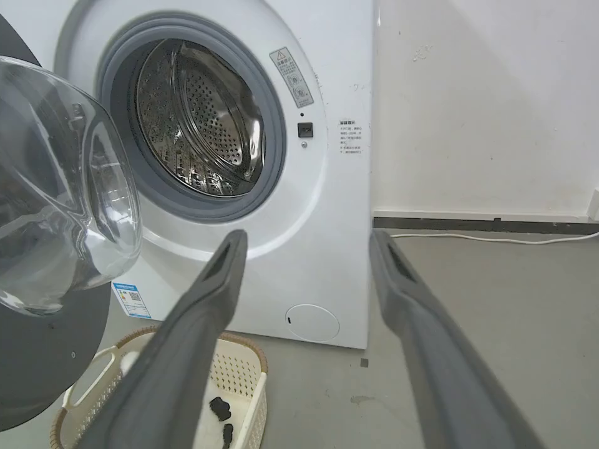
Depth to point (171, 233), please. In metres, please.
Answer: The depth is 0.620 m.
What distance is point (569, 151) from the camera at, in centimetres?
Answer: The camera is 83.5 cm from point (569, 151).
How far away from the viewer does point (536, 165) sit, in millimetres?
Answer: It's 875 mm away.
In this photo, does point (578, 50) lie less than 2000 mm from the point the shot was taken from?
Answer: yes
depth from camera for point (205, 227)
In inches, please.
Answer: Roughly 23.3 in from the viewpoint.
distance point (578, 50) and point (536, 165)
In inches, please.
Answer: Roughly 12.0 in in a straight line.
